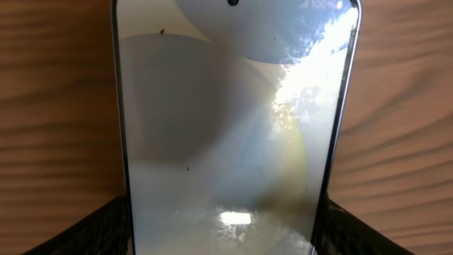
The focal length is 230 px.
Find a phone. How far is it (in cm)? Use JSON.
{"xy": [233, 66], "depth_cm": 6.9}
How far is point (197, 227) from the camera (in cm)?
8.7
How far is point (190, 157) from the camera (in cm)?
7.9
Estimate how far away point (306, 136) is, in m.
0.077
